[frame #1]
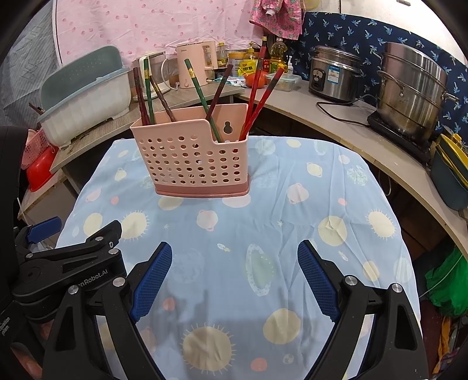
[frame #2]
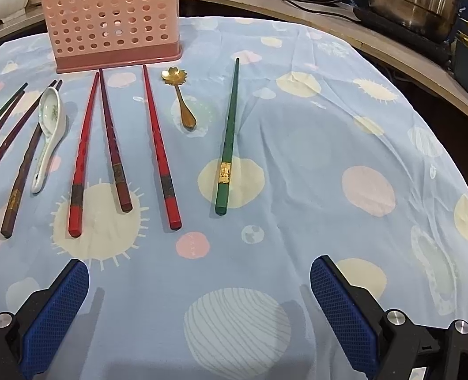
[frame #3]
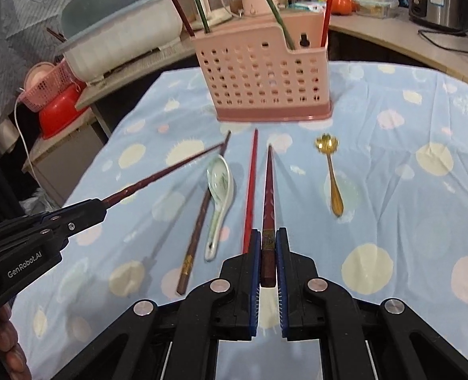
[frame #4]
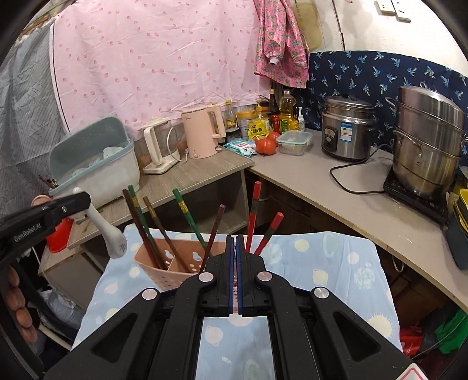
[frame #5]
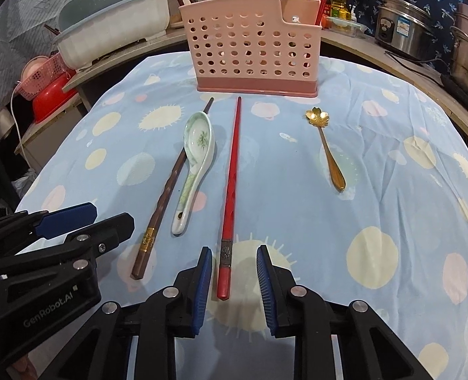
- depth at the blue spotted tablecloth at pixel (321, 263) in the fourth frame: 13.4 inches
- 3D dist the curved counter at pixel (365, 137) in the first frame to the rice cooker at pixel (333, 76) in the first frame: 13.8 inches
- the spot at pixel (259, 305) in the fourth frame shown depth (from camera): 2.5 inches
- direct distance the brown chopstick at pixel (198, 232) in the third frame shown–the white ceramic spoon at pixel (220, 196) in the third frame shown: 1.9 inches
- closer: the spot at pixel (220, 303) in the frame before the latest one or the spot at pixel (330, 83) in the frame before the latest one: the spot at pixel (220, 303) in the frame before the latest one
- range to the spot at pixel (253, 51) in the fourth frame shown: 33.2 inches
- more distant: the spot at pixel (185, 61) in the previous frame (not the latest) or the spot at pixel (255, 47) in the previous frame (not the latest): the spot at pixel (255, 47) in the previous frame (not the latest)
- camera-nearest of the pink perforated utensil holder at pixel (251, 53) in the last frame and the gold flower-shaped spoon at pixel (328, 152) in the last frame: the gold flower-shaped spoon
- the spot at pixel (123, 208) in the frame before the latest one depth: 22.0 inches
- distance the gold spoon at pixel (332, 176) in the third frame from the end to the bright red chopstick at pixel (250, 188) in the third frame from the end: 3.6 inches
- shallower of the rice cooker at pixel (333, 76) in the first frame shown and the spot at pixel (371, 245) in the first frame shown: the spot at pixel (371, 245) in the first frame shown
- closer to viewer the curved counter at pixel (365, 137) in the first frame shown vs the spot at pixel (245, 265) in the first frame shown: the spot at pixel (245, 265) in the first frame shown
